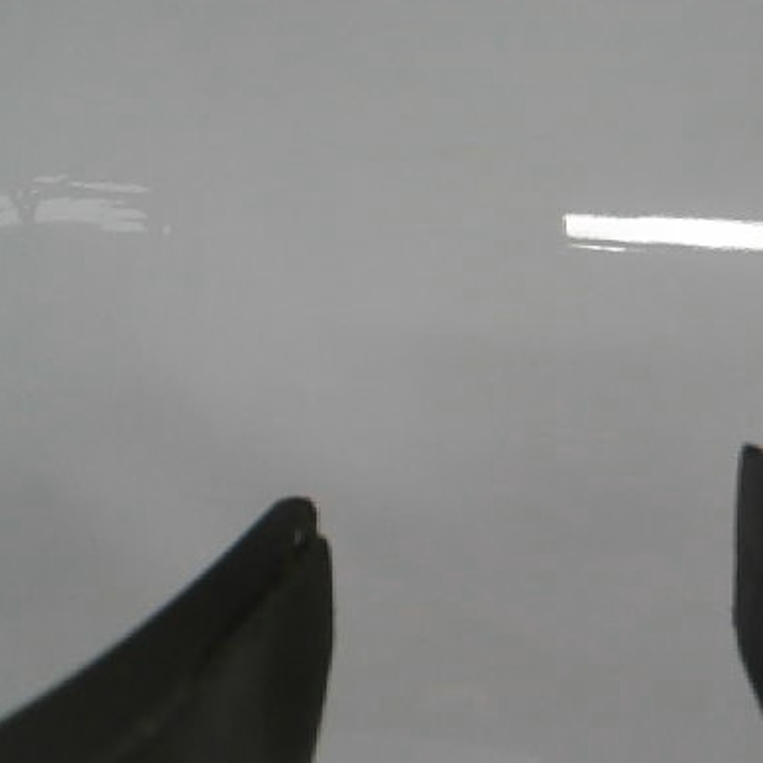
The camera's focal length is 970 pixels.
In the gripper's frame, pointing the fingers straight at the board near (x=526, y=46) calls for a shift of 2mm to the left and 28mm up.
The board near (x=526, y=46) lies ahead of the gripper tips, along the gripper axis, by 308mm.
